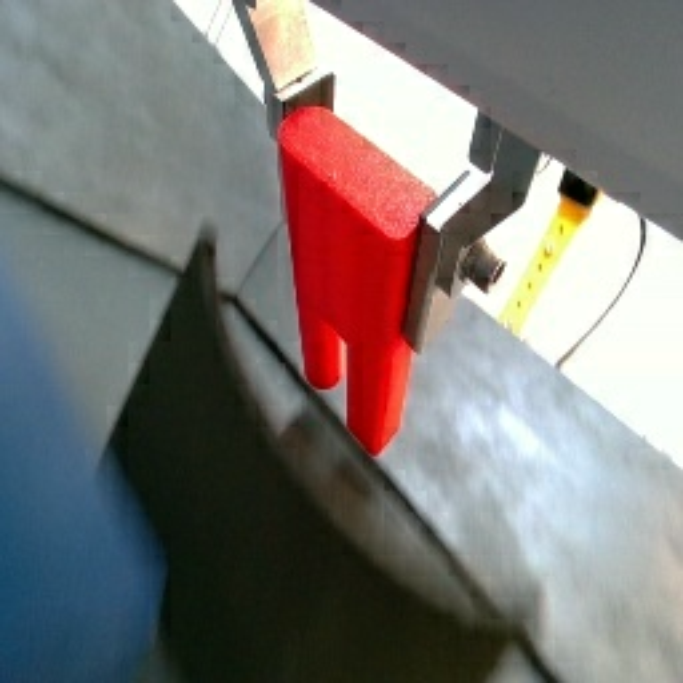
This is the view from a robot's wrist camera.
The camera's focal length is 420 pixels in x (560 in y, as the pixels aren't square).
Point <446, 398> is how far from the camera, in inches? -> approx. 14.6 inches
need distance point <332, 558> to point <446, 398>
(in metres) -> approx. 0.293 metres
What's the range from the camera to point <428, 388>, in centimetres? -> approx. 37.6 centimetres
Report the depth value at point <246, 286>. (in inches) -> approx. 17.7 inches
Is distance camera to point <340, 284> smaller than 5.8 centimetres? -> no
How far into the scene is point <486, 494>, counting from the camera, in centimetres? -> approx. 31.9 centimetres
